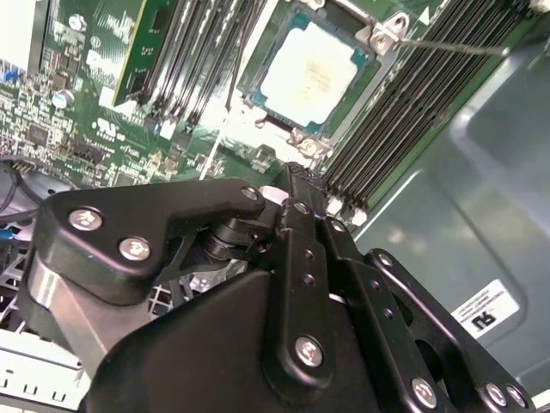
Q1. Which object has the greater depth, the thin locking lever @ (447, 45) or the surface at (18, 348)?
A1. the surface at (18, 348)

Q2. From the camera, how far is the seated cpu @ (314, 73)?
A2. 18.6 cm

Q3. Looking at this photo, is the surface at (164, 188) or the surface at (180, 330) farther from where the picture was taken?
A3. the surface at (164, 188)

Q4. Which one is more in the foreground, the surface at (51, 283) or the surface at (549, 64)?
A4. the surface at (51, 283)

